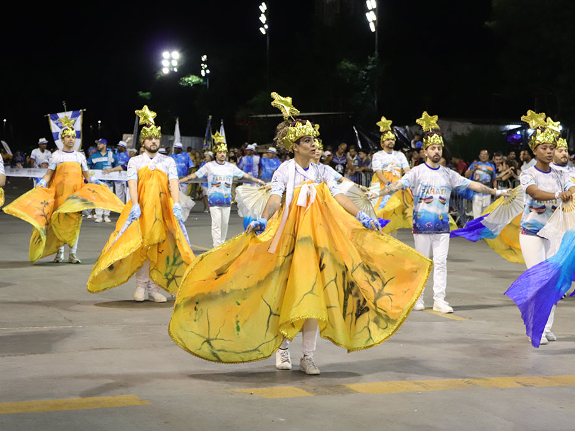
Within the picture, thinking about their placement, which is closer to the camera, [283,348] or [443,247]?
[283,348]

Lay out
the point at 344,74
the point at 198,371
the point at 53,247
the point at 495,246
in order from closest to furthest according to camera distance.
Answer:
the point at 198,371 → the point at 495,246 → the point at 53,247 → the point at 344,74

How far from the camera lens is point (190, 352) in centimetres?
654

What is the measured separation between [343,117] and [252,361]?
36440 mm

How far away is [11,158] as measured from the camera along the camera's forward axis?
44318 mm

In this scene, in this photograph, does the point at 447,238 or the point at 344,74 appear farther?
the point at 344,74

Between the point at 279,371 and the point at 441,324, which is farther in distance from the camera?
the point at 441,324

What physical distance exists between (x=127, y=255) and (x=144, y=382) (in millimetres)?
3654

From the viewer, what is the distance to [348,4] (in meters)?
51.0

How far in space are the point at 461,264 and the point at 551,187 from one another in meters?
6.03

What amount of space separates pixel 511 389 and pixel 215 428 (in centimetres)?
228

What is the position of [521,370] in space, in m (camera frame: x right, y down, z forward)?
(1.86, 1.23, 6.88)

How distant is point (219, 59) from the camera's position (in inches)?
2386

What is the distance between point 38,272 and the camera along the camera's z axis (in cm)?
1271

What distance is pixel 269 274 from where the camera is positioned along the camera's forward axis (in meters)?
6.77

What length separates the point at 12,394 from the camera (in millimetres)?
5952

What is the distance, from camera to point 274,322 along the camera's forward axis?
671 centimetres

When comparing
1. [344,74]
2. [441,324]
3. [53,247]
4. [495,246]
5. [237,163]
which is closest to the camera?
[441,324]

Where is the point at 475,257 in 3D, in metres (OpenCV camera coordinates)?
(3.36, 0.76, 15.46)

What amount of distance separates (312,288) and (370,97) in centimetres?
3556

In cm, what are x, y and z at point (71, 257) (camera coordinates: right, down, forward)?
(-346, 68, 1394)

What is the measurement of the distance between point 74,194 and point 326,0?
41.9 metres

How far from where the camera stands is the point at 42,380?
6.39m
